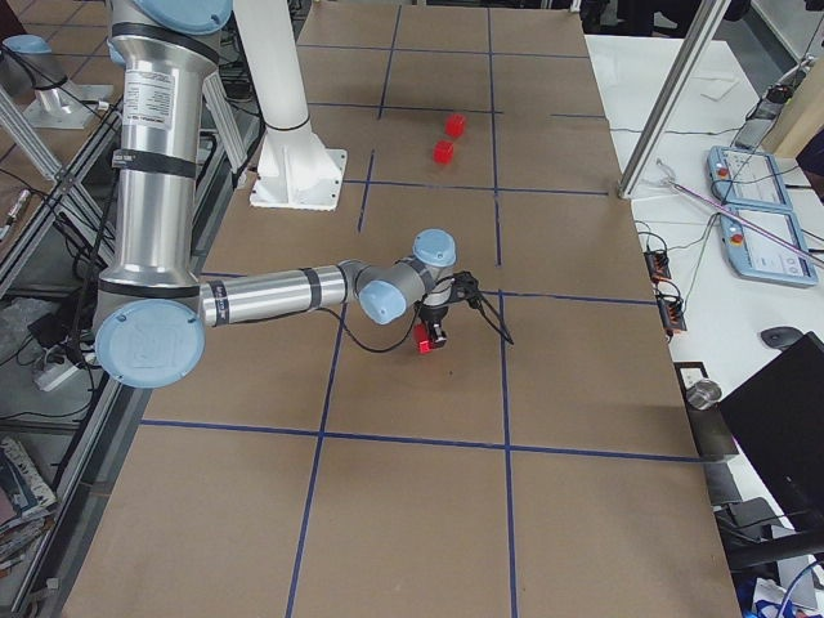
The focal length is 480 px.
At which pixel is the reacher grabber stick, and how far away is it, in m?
(672, 180), 1.648 m
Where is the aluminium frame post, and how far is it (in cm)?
(698, 34), 105.0 cm
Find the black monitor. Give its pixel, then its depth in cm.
(777, 420), 85.9 cm
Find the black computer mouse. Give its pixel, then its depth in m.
(780, 337), 1.259 m
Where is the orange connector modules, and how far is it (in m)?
(670, 307), 1.289 m
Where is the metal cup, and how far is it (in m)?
(701, 395), 1.084 m
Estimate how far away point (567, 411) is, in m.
1.055
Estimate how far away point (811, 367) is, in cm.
77.2
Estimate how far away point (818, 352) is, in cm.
76.2
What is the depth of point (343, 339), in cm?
115.8
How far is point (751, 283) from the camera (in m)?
1.396
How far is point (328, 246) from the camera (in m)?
1.331
